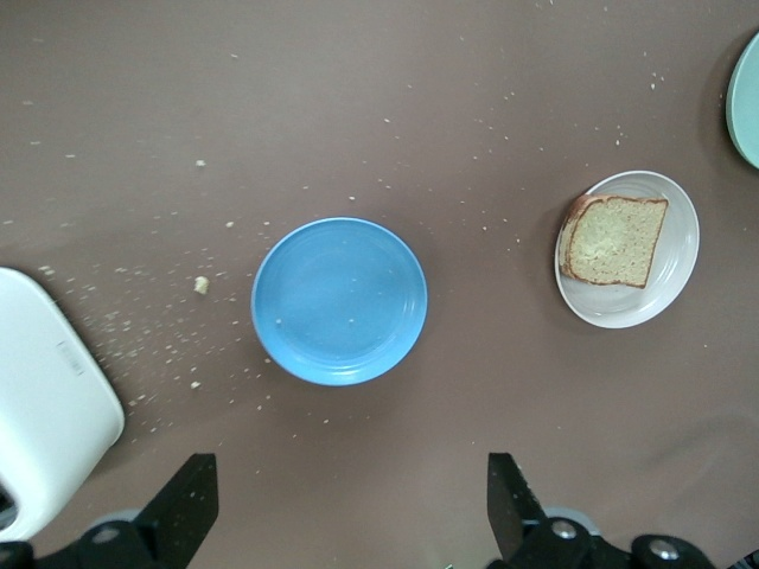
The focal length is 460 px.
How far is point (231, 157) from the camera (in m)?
0.484
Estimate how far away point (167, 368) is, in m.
0.529
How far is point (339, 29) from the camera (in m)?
0.471
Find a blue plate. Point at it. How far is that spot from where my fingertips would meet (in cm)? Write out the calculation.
Where the fingertips would meet: at (354, 463), depth ≈ 16.4 cm
Blue plate: at (338, 305), depth ≈ 53.8 cm
Ahead = object depth - fingertip depth = 53.8 - 16.4 = 37.4 cm
Right of the fingertips ≈ -4.2 cm
Down from the fingertips ≈ -4.4 cm
Distance = √(ahead² + right² + down²) = √(37.4² + (-4.2)² + (-4.4)²) = 37.9 cm
